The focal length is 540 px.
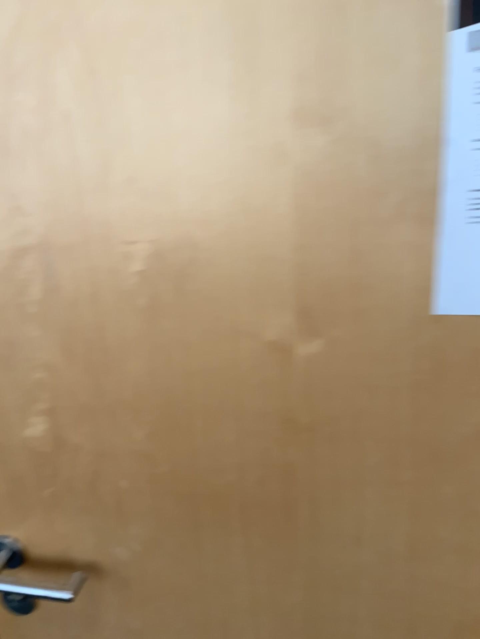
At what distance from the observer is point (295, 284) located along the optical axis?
0.57 meters

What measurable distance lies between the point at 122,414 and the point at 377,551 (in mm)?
354

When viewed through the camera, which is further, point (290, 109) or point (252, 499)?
point (252, 499)

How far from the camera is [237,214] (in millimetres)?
557

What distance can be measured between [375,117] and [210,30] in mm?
175

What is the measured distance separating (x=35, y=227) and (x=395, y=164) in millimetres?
391

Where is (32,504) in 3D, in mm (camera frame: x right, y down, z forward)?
(-281, 262, 734)

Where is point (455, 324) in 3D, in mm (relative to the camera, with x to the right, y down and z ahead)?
(220, 12, 548)

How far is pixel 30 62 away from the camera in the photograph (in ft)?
1.80

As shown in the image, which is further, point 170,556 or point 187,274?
point 170,556

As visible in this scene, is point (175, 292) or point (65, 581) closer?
point (175, 292)

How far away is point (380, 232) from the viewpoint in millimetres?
535

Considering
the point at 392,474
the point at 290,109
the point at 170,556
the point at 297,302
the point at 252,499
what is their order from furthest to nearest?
1. the point at 170,556
2. the point at 252,499
3. the point at 392,474
4. the point at 297,302
5. the point at 290,109

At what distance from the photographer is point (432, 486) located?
62 cm

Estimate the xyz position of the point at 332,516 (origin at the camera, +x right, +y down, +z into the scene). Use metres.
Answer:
(0.11, 0.25, 0.65)

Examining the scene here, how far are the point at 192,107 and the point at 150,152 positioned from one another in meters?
0.06

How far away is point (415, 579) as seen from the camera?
661 millimetres

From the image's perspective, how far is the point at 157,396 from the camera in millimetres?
645

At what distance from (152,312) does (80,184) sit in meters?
0.16

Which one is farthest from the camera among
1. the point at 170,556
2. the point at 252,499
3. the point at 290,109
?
the point at 170,556

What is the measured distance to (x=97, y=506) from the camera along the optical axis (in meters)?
0.72

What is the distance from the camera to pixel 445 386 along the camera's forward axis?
0.57m

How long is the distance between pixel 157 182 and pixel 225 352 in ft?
0.66
